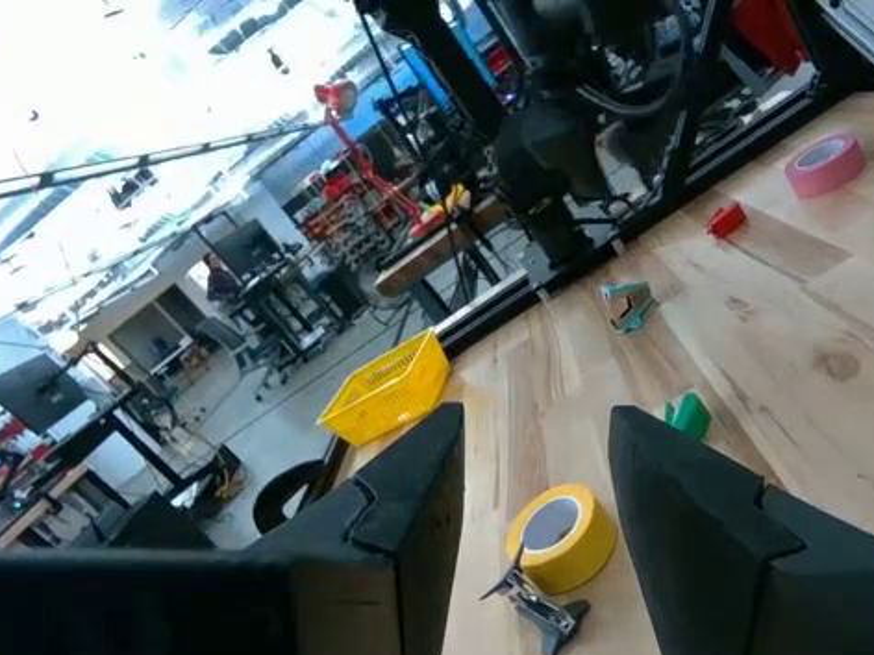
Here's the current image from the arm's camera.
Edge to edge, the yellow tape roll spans 6 cm.
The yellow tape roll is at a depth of 35 cm.
